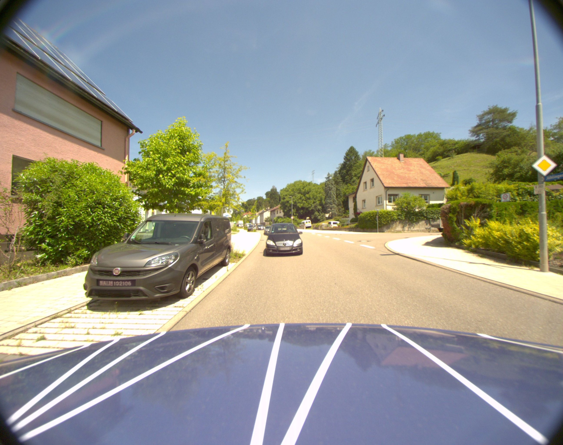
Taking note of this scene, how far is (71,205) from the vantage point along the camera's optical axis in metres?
5.65

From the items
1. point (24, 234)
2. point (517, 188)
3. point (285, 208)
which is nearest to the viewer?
point (24, 234)

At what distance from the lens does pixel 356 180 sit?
7058 cm

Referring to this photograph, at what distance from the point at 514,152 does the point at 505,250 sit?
5394 cm

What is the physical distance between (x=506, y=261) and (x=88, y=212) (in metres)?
13.5

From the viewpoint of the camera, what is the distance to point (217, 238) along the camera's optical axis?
5.99m

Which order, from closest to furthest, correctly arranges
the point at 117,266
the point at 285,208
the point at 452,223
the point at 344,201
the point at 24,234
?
the point at 117,266
the point at 24,234
the point at 452,223
the point at 344,201
the point at 285,208

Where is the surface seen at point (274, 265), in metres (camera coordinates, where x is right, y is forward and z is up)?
(-0.30, 7.81, -1.62)

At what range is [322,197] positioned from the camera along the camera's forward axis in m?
57.2

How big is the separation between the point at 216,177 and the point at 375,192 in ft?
82.2

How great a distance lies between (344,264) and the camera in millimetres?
7829

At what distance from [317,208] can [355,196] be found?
66.7 feet

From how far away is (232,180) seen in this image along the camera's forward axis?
27.7 feet

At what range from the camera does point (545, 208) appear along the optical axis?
45.7 feet

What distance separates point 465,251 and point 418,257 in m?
2.69

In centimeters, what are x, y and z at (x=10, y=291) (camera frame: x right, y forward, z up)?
(-576, 418, -140)

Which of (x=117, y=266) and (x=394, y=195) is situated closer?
(x=117, y=266)

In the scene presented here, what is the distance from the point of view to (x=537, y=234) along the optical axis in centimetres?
569

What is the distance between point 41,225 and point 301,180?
5662 centimetres

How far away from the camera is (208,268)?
17.0 feet

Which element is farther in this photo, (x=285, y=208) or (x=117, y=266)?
(x=285, y=208)

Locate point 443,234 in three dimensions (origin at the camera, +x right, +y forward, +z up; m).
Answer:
(8.54, 10.52, -0.52)

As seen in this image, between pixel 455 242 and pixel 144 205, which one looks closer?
pixel 455 242
